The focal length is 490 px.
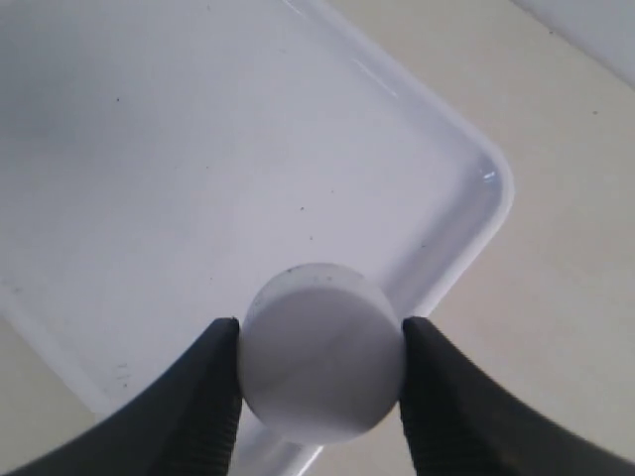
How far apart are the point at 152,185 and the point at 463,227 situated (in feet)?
0.487

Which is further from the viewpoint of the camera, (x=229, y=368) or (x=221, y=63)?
(x=221, y=63)

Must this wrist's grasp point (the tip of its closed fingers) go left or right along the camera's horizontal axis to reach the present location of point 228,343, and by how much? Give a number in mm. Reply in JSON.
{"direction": "left", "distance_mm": 20}

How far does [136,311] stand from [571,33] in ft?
0.858

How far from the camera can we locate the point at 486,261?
23.3 cm

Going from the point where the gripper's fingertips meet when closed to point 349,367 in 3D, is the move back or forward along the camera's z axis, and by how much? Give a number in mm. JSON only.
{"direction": "back", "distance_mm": 29}

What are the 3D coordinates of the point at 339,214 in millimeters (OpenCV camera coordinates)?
(11, -2, 231)

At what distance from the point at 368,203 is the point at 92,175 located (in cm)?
12.8

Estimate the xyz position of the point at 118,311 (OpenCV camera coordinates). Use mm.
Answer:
(-83, 40, 208)

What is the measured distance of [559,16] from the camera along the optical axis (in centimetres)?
26.4

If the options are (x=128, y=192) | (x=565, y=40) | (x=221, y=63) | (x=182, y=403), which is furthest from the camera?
(x=565, y=40)

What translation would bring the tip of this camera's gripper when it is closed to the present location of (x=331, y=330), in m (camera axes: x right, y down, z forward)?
(0.002, -0.010, -0.017)

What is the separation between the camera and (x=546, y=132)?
0.853ft

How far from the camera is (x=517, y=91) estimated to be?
0.267m

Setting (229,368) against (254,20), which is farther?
(254,20)

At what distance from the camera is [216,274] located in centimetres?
21.6

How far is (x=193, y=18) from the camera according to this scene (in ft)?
0.844

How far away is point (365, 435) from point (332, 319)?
33 mm

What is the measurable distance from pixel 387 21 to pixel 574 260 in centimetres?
15.9

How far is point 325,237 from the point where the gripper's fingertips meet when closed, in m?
0.109

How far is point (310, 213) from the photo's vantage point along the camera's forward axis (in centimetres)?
23.0

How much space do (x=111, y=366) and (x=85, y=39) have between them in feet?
0.525

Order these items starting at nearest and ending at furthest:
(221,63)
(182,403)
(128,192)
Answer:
1. (182,403)
2. (128,192)
3. (221,63)

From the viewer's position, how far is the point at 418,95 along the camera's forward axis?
25.6cm

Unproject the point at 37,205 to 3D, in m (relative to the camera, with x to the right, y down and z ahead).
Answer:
(-0.123, -0.005, 0.218)

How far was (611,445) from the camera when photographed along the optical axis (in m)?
0.211

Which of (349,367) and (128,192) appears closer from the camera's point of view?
(349,367)
